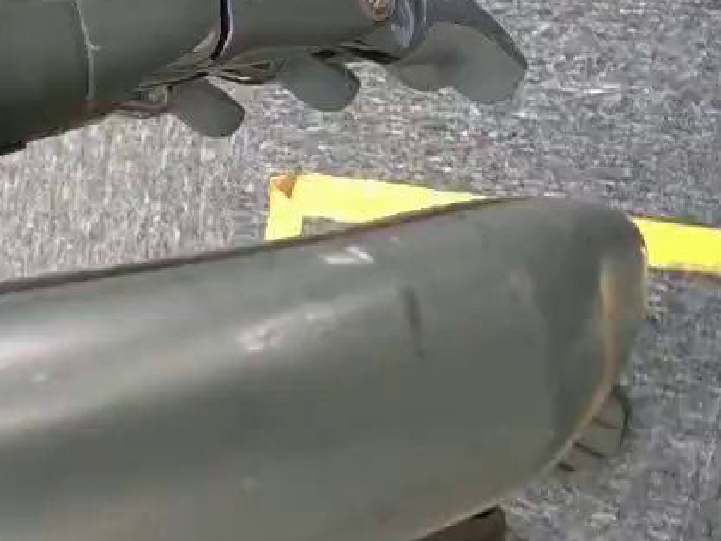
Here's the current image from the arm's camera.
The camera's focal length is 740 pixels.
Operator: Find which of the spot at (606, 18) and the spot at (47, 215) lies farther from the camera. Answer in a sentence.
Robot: I'd go with the spot at (47, 215).
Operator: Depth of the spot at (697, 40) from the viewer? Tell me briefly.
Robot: 585 mm or so.
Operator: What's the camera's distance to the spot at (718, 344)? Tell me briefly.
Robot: About 568 mm from the camera.
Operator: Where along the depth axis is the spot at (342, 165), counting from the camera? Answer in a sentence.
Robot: It's roughly 711 mm from the lens.
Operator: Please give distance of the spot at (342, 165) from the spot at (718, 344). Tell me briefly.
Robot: Close to 357 mm.
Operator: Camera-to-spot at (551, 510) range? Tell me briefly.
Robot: 617 mm.
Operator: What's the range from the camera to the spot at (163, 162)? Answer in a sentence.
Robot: It's about 801 mm away.
